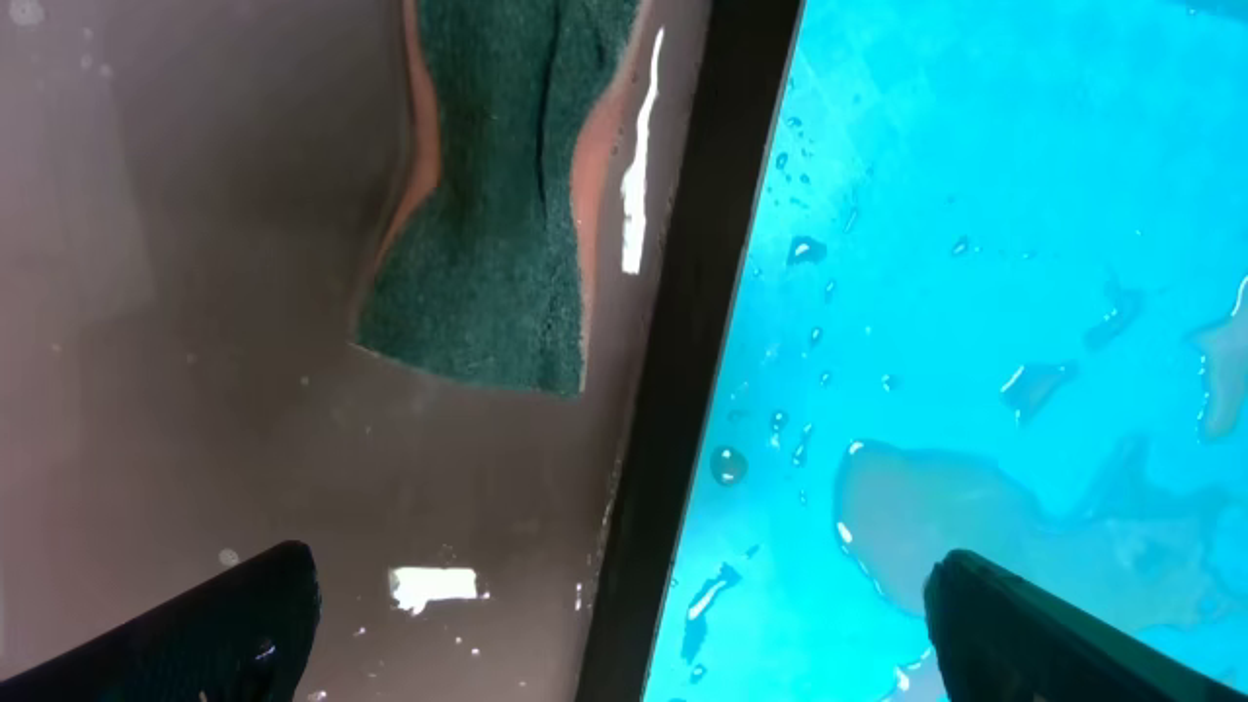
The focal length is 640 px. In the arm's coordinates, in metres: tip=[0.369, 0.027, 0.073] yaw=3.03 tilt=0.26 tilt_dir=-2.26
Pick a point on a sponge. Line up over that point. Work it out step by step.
Sponge: pixel (470, 312)
Where the gripper would land: (582, 411)
Error right in the image ≈ -0.025 m
Error up in the image ≈ 0.031 m
Image right, in the arm's axes = (cos(yaw), sin(yaw)) = (cos(3.03), sin(3.03)) = (-0.994, 0.111)
Image up, in the arm's axes = (-sin(yaw), cos(yaw)) = (-0.111, -0.994)
Move = error right × image right + error up × image up = -0.025 × (-0.994, 0.111) + 0.031 × (-0.111, -0.994) = (0.021, -0.034) m
Goal = tip + move = (0.369, 0.027) + (0.021, -0.034) = (0.390, -0.007) m
Distance to move = √(0.021² + (-0.034)²) = 0.040 m
Lined up before the move (within 0.02 m)? 0.040 ≥ 0.02, so no
